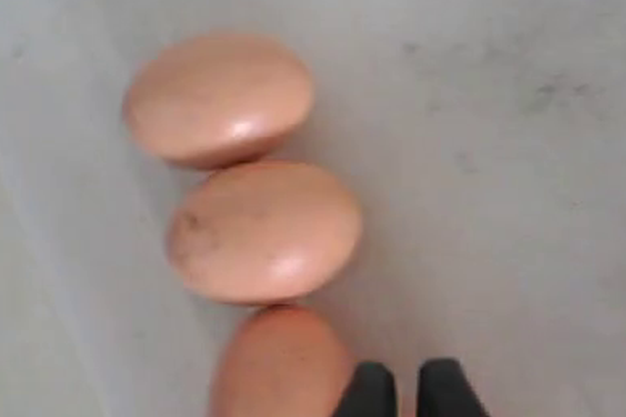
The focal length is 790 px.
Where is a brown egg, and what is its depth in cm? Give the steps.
Location: (219, 99)
Edges: (125, 123), (310, 76)
Size in pixels = √((310 - 125)² + (123 - 76)²) = 191 px
Real size ≈ 5.6 cm
Distance from the camera = focal length · real size / size in pixels = 790 · 5.6 / 191 = 23.2 cm
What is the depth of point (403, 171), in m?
0.264
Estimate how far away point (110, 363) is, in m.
0.266
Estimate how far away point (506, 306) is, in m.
0.254
